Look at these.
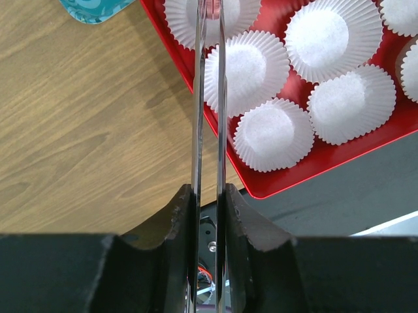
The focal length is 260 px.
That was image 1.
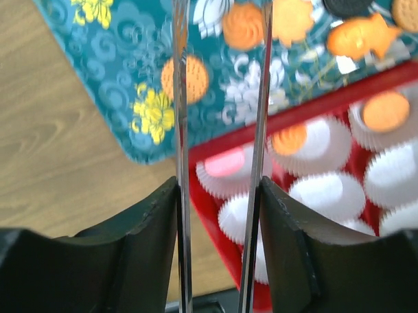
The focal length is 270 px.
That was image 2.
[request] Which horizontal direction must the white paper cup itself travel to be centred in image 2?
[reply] Left
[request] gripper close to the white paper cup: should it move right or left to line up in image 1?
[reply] Right
